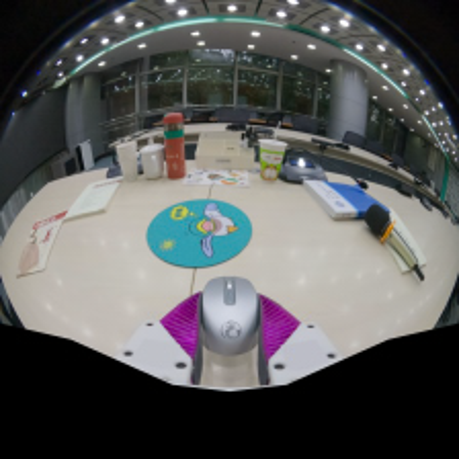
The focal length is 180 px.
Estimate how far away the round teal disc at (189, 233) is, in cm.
36.7
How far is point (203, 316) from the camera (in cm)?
12.3
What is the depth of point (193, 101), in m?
3.982
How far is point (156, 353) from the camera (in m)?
0.068
